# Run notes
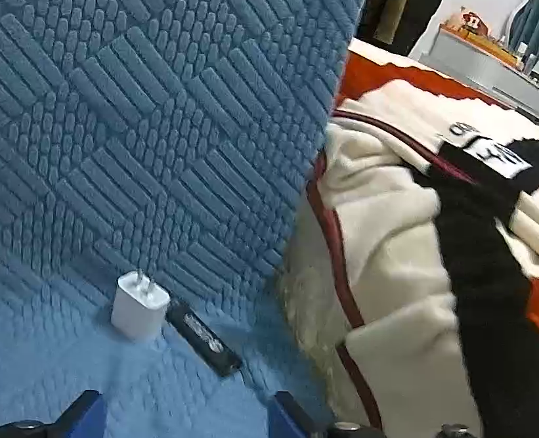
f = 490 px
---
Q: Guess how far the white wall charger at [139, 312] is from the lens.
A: 0.382 meters
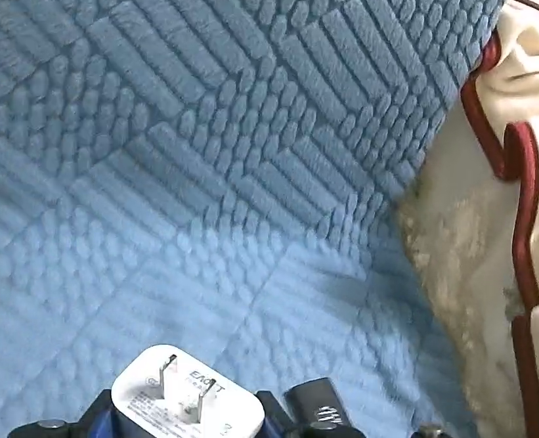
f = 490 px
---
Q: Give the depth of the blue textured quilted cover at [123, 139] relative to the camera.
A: 0.235 meters
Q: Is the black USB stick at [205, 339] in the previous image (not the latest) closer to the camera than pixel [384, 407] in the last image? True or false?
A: False
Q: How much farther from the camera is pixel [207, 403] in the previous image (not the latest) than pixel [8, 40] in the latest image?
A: 0.184 meters
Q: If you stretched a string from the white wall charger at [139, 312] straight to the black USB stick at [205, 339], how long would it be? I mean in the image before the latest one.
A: 0.064 meters
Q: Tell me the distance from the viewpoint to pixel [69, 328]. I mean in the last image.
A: 0.207 meters
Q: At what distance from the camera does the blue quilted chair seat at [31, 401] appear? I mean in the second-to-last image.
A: 0.303 meters
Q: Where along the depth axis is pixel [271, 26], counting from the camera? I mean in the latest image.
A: 0.226 meters
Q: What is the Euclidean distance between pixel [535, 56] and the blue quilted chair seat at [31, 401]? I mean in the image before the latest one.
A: 2.914 meters
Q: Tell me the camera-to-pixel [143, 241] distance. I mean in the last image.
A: 0.262 meters
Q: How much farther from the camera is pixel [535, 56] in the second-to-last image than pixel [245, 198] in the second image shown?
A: 2.130 meters
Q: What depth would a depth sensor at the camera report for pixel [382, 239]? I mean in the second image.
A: 0.334 meters
